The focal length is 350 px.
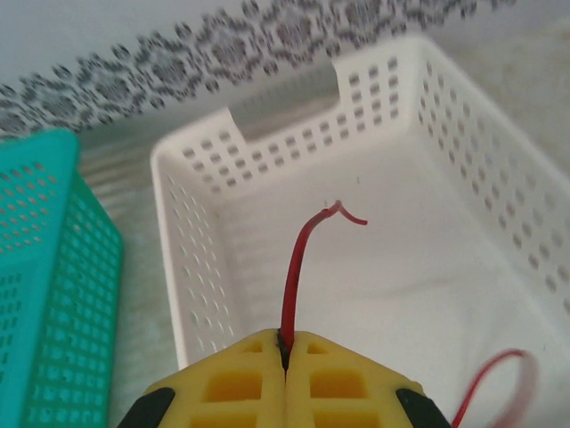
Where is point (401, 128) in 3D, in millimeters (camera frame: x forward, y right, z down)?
(295, 98, -75)

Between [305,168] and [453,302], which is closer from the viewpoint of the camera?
[453,302]

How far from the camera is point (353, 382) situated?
0.232 ft

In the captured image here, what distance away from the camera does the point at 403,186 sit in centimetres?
27.7

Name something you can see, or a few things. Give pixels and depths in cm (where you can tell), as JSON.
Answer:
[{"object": "single red wire", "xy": [294, 268]}, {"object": "teal basket", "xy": [53, 268], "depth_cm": 19.4}, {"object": "white basket", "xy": [268, 169], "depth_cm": 29.6}]

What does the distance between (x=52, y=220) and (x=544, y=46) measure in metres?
0.42

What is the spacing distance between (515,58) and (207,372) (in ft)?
1.23

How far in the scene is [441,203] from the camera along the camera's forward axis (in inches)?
10.32

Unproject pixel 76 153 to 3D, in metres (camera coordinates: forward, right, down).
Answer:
(0.239, -0.144, -0.044)

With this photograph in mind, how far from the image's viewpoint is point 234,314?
255 mm

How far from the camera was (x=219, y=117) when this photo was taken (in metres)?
0.25

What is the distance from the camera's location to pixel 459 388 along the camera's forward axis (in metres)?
0.20

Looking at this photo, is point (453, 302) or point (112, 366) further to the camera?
point (112, 366)

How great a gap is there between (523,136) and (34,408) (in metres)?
0.29

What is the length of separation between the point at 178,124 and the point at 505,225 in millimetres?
314

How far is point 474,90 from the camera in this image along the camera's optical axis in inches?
8.12

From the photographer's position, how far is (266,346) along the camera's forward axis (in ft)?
0.27

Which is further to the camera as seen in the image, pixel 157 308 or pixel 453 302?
pixel 157 308
